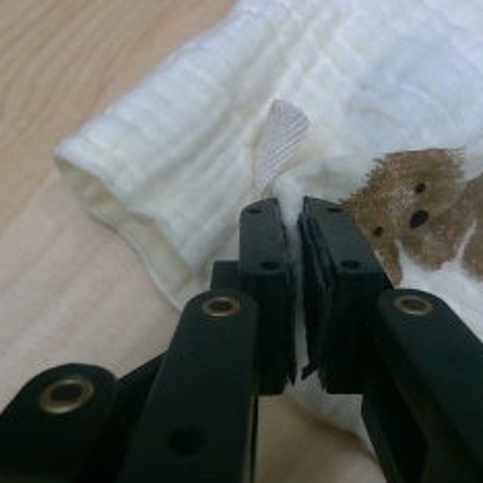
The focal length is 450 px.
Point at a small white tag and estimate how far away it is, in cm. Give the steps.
Position in the image: (281, 141)
Opposite edges: (254, 187), (294, 107)
Apparent span = √((294 - 254)² + (187 - 107)²) = 89 px
Actual span ≈ 2.4 cm
Distance = focal length × actual span / apparent span = 450 × 2.4 / 89 = 12.1 cm
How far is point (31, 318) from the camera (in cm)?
11.0
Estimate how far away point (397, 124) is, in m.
0.120
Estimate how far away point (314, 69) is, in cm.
12.8
